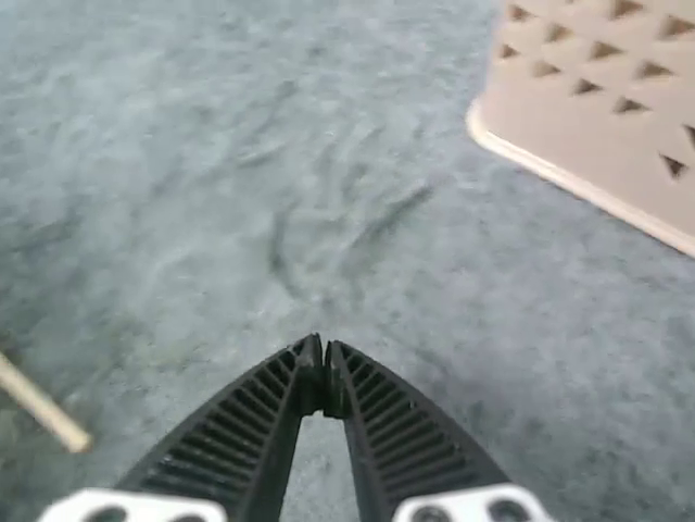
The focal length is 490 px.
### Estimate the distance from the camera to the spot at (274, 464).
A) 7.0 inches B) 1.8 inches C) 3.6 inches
C)

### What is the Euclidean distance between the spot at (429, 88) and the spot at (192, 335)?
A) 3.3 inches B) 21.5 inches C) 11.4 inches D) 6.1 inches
D)

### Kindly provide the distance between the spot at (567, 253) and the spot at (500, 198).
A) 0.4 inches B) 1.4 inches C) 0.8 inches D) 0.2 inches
B)

